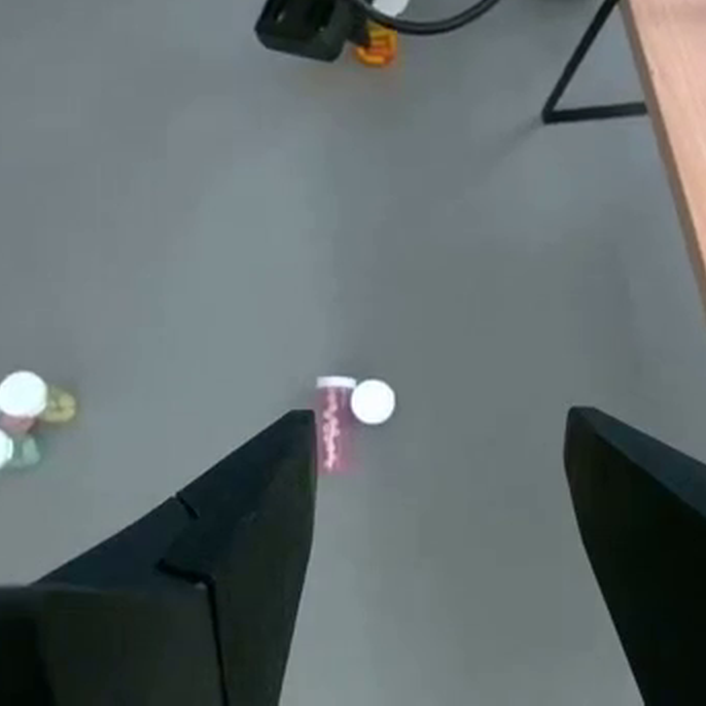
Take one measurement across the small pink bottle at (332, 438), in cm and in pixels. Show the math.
Physical size ≈ 6.3 cm
Endpoints: (330, 472), (337, 378)
Size in pixels = √((337 - 330)² + (472 - 378)²) = 94 px
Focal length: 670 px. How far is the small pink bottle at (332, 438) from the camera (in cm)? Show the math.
Distance = focal length · physical size / size in pixels = 670 · 6.3 / 94 = 44.9 cm
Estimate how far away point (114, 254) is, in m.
0.48
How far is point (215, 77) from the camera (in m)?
0.52
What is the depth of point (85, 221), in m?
0.48
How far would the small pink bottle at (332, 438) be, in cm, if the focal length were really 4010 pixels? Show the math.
Distance = focal length · physical size / size in pixels = 4010 · 6.3 / 94 = 268.8 cm
